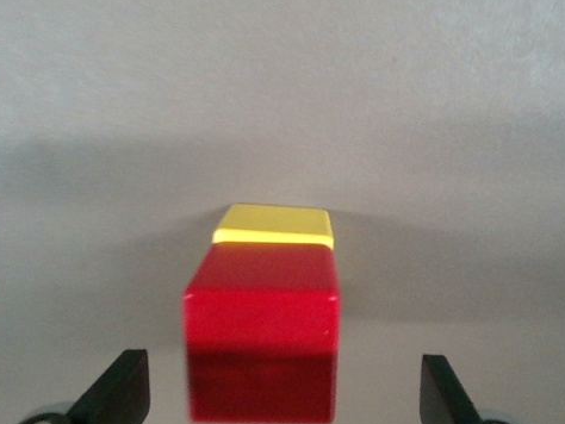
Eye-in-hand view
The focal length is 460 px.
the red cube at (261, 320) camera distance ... 0.150 m
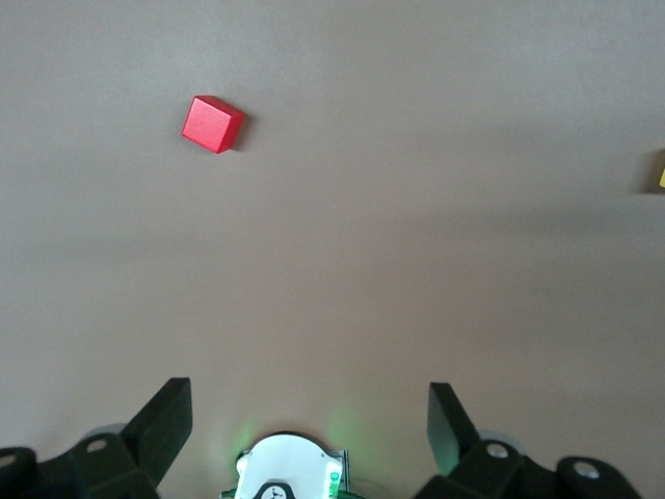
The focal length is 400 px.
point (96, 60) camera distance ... 0.491 m
